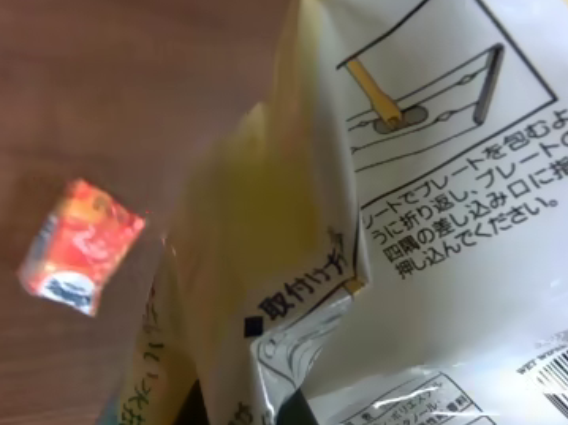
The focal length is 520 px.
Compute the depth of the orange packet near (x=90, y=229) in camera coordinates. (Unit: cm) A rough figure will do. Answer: 31 centimeters.
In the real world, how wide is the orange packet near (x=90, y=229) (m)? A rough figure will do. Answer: 0.05 meters.
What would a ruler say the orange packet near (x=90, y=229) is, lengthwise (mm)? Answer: 72 millimeters.
